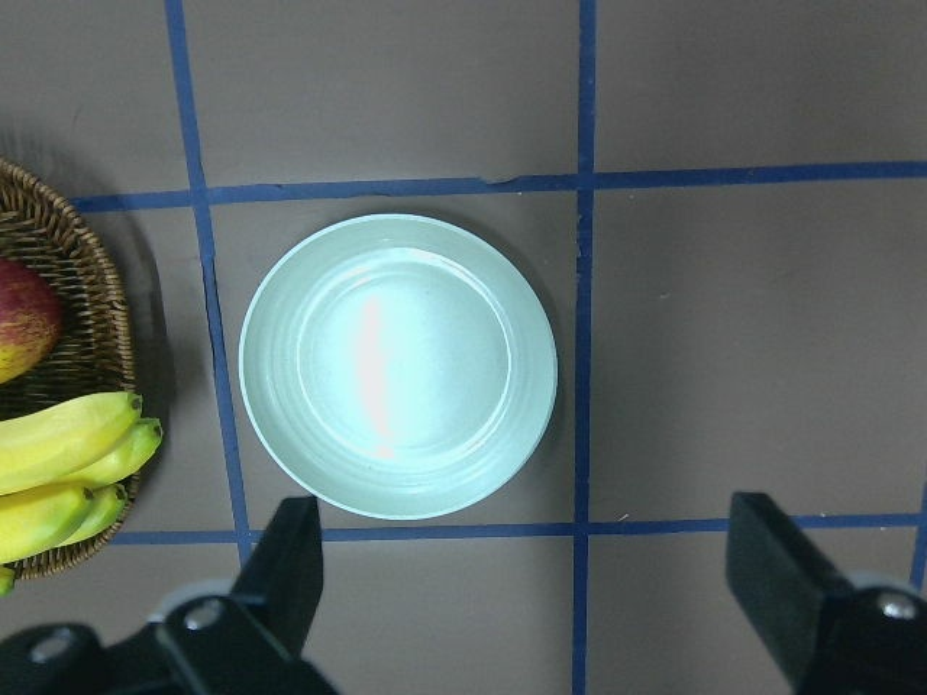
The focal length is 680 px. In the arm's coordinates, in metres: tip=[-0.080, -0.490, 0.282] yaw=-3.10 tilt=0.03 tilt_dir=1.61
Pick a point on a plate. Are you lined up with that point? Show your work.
Plate: pixel (397, 355)
Where the gripper would land: (503, 307)
Gap right in the image ≈ -0.068 m
Gap up in the image ≈ -0.031 m
Image right, in the arm's axes = (cos(yaw), sin(yaw)) = (cos(-3.10), sin(-3.10)) = (-0.999, -0.042)
Image up, in the arm's axes = (-sin(yaw), cos(yaw)) = (0.042, -0.999)
Move = gap right × image right + gap up × image up = -0.068 × (-0.999, -0.042) + (-0.031) × (0.042, -0.999) = (0.067, 0.034) m
Target = tip + move = (-0.080, -0.490) + (0.067, 0.034) = (-0.013, -0.456) m
Length of the move = √(0.067² + 0.034²) = 0.075 m
Lined up (within 0.02 m)? 0.075 ≥ 0.02, so no
